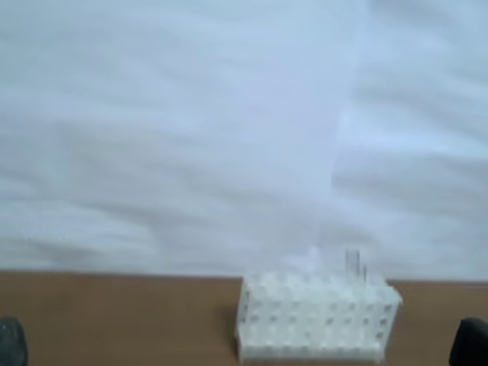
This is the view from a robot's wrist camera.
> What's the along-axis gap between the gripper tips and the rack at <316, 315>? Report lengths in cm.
31.5 cm.
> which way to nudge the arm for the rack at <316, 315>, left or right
Right.
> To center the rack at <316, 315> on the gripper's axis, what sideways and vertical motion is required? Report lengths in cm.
Right: 7.3 cm, down: 28.4 cm.
